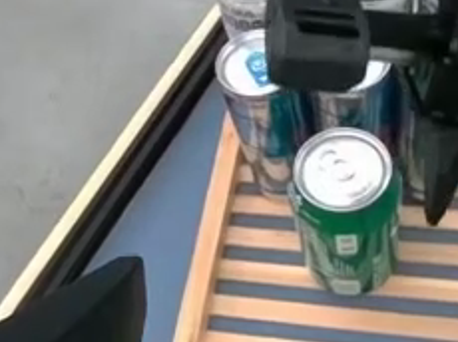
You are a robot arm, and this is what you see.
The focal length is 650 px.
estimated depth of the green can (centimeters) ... 35.0
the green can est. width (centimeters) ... 6.1
